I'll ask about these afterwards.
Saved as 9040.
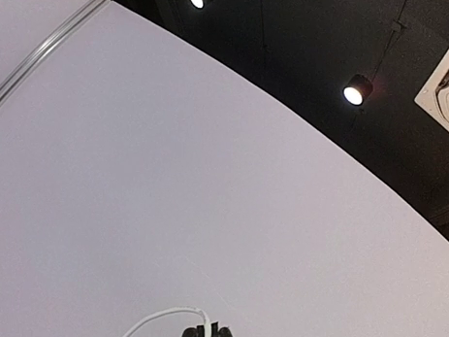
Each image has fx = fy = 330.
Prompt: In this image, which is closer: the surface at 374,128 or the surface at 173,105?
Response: the surface at 173,105

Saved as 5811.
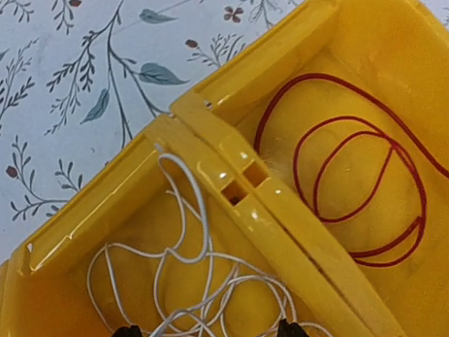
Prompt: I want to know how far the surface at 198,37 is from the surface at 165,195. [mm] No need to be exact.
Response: approximately 104 millimeters

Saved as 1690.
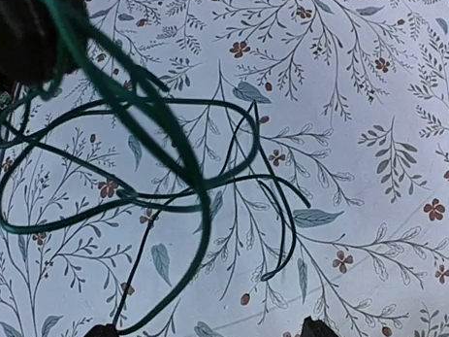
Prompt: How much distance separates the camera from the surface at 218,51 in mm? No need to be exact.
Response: approximately 285 millimeters

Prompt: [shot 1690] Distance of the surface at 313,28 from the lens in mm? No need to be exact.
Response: approximately 279 millimeters

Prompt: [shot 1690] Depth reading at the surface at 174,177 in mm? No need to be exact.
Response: approximately 247 millimeters

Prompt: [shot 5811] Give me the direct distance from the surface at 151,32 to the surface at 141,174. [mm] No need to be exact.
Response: approximately 111 millimeters

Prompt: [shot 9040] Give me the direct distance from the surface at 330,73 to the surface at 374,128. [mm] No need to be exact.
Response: approximately 616 millimeters

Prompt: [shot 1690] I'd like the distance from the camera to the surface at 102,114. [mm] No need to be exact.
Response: approximately 281 millimeters

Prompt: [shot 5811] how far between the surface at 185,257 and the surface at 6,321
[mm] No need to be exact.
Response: approximately 102 millimeters

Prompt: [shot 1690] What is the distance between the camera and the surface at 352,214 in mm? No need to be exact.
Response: approximately 215 millimeters

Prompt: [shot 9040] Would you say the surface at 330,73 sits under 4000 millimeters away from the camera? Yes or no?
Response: yes

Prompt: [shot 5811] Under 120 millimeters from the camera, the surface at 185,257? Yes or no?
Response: no

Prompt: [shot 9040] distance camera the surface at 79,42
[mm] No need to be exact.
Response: approximately 760 millimeters

